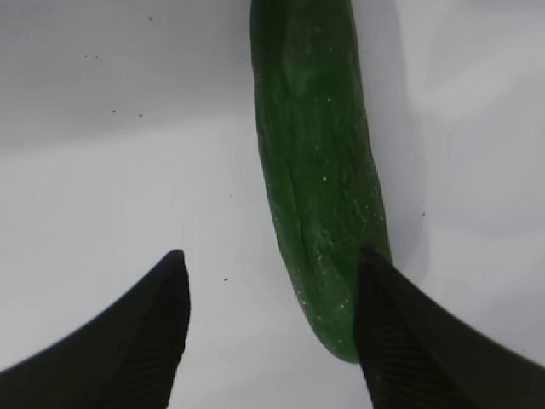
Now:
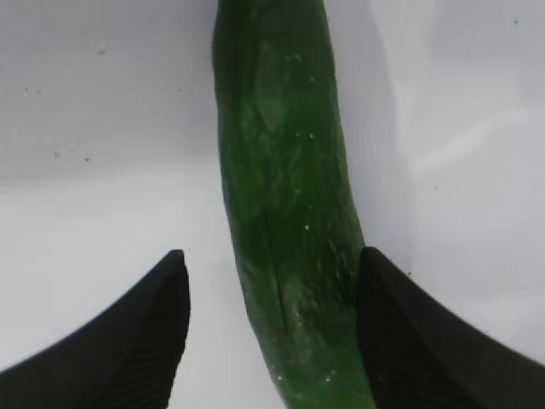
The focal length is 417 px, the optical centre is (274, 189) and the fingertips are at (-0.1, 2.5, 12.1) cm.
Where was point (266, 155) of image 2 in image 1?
[291, 116]
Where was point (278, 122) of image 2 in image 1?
[302, 87]
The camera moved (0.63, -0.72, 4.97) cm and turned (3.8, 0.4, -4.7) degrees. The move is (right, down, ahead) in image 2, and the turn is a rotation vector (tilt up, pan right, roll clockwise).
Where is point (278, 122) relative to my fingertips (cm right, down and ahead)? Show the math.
In image 1: (302, 87)
Lens distortion: too large to triangulate
Depth by eye ≈ 11.3 cm
Right of the camera = (x − centre x) × depth ÷ focal length = (278 − 274) × 11.3 ÷ 417 = 0.1 cm
Down from the camera = (y − centre y) × depth ÷ focal length = (122 − 189) × 11.3 ÷ 417 = -1.8 cm
Offset = (right, down, depth) − fingertips = (0.1, -1.8, 11.3) − (-0.1, 2.5, 12.1) = (0.2, -4.3, -0.8) cm
Between the fingers? no
